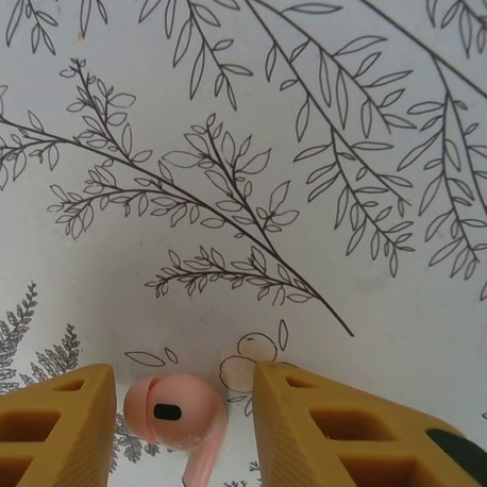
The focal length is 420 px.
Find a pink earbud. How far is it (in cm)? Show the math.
Position in the image: (177, 412)
Edge pixels: (162, 442), (214, 390)
Apparent size = √((214 − 162)² + (442 − 390)²) = 74 px
Actual size ≈ 1.6 cm
Distance = focal length × actual size / apparent size = 420 × 1.6 / 74 = 9.1 cm
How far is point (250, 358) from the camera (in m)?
0.092
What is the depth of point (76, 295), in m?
0.095
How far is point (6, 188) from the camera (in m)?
0.089
